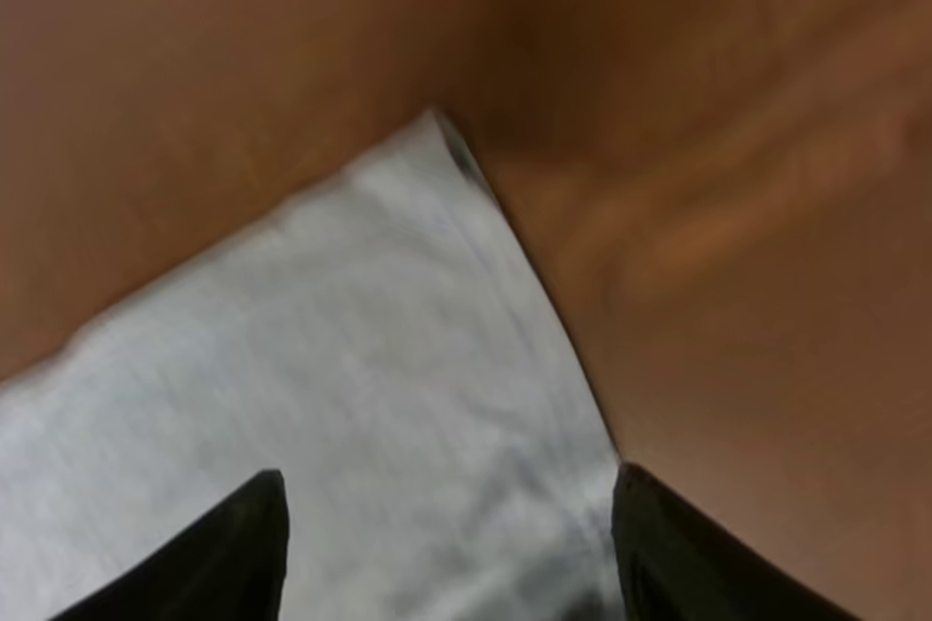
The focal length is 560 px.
tcp to the cloth near 344,356 along the approach axis, how far
A rough figure will do. 12 centimetres
Which way is the cloth near 344,356 from the fingertips, left or right, and how far? A rough figure will do. Left by 4 centimetres
